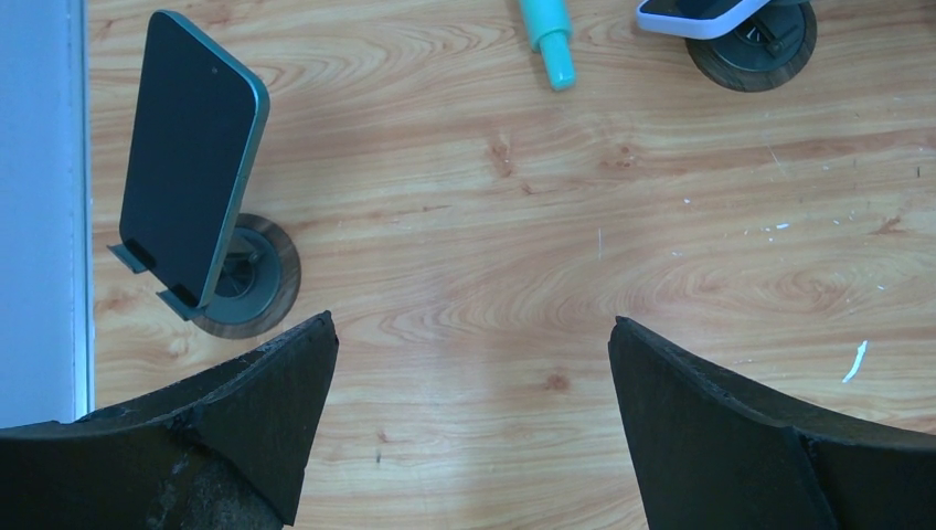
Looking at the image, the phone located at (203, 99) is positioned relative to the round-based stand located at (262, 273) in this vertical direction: up.
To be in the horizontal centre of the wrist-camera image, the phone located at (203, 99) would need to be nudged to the right.
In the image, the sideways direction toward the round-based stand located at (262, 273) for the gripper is left.
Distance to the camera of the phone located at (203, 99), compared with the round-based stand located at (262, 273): closer.
